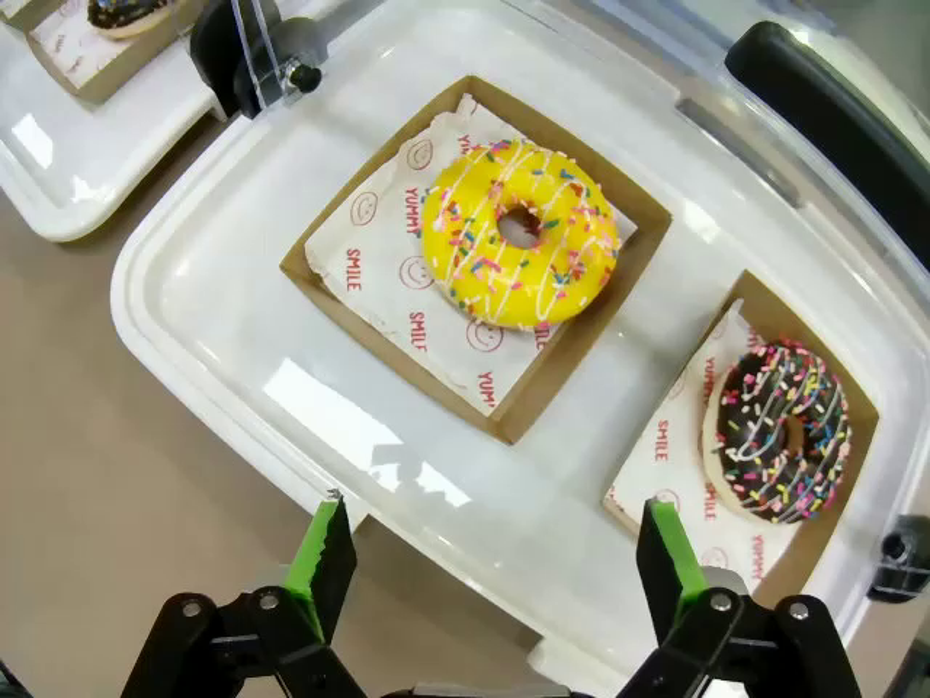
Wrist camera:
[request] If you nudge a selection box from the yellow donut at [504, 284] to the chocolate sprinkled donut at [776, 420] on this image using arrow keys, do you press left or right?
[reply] right
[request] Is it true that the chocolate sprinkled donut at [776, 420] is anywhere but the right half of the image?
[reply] no
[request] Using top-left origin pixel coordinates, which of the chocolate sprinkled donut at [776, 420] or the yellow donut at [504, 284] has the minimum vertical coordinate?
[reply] the yellow donut
